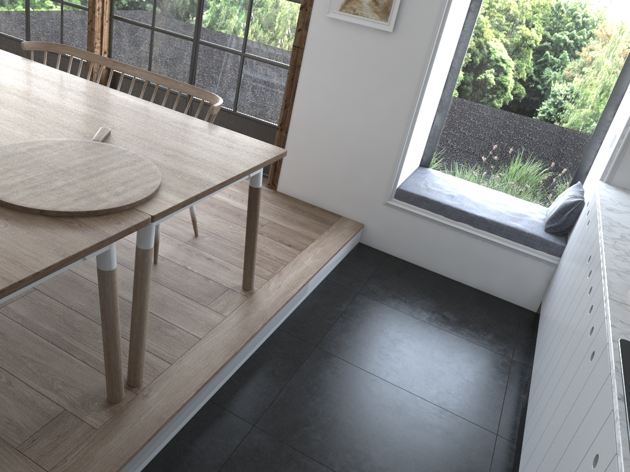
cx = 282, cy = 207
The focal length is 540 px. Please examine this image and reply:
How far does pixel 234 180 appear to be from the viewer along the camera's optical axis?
2093mm

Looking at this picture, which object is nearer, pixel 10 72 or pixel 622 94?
pixel 10 72

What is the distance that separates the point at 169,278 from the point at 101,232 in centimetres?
119

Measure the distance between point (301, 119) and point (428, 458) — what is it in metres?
2.22

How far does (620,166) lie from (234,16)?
2.58 metres

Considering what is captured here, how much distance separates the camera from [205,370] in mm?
2181

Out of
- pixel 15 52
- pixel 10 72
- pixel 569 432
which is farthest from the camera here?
pixel 15 52

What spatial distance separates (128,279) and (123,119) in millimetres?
771

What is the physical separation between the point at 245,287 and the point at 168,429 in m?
0.89

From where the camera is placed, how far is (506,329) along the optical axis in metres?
3.10

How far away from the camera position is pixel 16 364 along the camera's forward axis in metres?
2.03

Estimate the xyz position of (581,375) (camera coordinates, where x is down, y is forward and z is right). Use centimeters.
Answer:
(53, 170, 93)

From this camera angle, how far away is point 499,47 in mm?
3504

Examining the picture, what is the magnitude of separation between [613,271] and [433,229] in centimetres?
155

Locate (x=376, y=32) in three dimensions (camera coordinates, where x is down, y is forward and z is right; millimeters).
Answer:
(-1043, 3243, 549)

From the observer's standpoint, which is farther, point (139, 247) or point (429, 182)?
point (429, 182)

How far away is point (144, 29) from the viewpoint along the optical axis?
165 inches

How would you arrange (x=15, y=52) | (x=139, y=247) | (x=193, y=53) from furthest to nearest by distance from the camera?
1. (x=15, y=52)
2. (x=193, y=53)
3. (x=139, y=247)

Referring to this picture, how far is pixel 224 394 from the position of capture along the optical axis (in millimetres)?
2270

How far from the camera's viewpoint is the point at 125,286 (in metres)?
2.58

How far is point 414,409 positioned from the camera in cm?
239

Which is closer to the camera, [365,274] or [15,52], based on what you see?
[365,274]

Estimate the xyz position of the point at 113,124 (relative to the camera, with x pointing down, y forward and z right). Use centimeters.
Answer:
(-36, 236, -74)
